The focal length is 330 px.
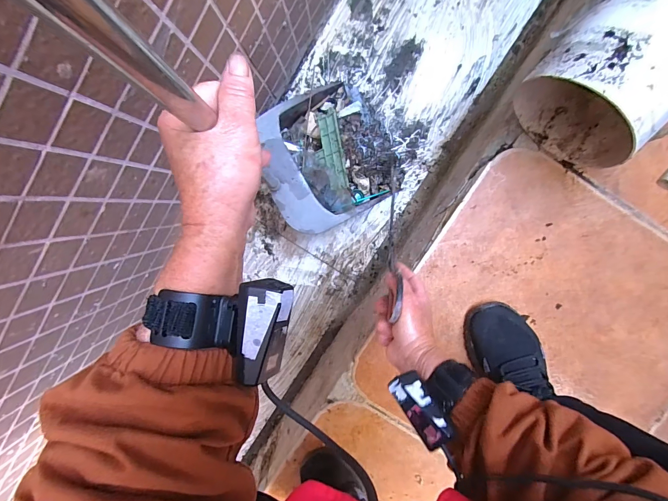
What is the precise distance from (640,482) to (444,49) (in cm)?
74.5

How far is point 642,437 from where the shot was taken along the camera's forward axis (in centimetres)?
36.5

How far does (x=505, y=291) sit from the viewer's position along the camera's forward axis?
532mm

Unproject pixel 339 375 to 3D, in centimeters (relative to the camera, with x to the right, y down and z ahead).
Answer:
(1.0, 21.9, 57.3)

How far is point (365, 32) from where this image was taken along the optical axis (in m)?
0.687

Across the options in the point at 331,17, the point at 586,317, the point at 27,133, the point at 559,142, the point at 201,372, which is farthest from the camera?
the point at 331,17

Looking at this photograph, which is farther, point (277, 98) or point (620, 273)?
point (277, 98)

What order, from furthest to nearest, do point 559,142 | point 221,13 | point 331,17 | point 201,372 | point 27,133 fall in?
point 331,17 → point 559,142 → point 221,13 → point 27,133 → point 201,372

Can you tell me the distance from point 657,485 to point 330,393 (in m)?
0.419

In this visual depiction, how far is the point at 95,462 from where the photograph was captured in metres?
0.178

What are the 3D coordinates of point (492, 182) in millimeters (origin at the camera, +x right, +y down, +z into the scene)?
(247, -106, 509)

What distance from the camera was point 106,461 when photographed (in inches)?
6.97

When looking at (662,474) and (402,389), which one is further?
(402,389)

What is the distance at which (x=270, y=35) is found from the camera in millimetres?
519

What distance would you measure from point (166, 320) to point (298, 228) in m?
0.430

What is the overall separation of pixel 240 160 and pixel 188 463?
0.631ft

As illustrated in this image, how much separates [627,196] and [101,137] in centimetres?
71.8

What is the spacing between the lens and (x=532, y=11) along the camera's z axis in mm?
663

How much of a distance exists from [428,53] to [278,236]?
51.2cm

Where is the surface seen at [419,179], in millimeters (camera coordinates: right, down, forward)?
(191, -157, 724)

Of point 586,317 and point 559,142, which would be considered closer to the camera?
point 559,142

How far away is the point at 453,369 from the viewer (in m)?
0.342

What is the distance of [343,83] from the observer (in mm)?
699
